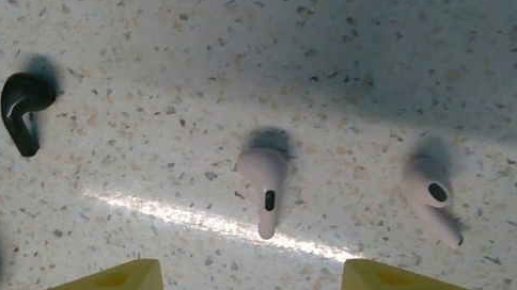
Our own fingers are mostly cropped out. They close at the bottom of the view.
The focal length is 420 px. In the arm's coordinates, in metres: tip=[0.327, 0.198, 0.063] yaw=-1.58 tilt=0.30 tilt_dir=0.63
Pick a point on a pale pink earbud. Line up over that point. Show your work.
Pale pink earbud: pixel (263, 167)
Where the gripper would land: (274, 208)
Gap right in the image: about -0.004 m
Gap up in the image: about 0.012 m
Image right, in the arm's axes = (cos(yaw), sin(yaw)) = (cos(-1.58), sin(-1.58)) = (-0.009, -1.000)
Image up, in the arm's axes = (-sin(yaw), cos(yaw)) = (1.000, -0.009)
Move = gap right * image right + gap up * image up = -0.004 * (-0.009, -1.000) + 0.012 * (1.000, -0.009) = (0.012, 0.004) m
New position = tip + move = (0.327, 0.198) + (0.012, 0.004) = (0.339, 0.202) m
Distance to move = sqrt(0.012^2 + 0.004^2) = 0.013 m
Lined up before the move (within 0.02 m)? 0.013 < 0.02, so yes
